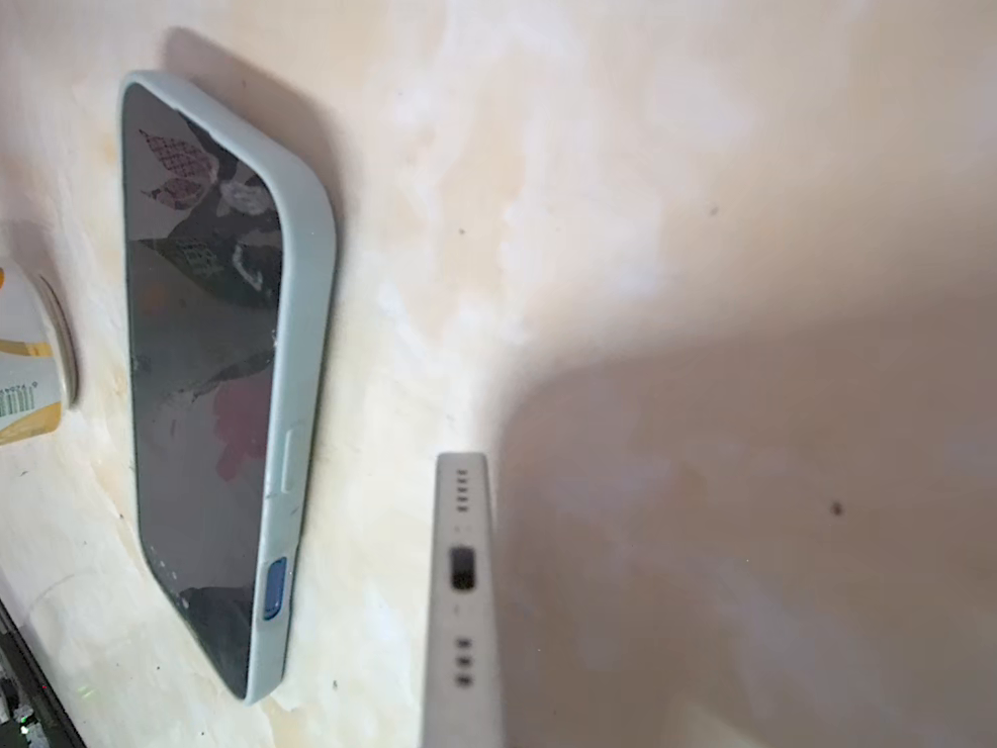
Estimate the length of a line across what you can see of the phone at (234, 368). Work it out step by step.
True span ≈ 14.4 cm
Opposite edges: (224, 107), (248, 701)
Apparent span = √((248 − 224)² + (701 − 107)²) = 594 px
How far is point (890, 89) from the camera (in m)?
0.065
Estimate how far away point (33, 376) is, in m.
0.245
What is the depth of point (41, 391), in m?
0.249
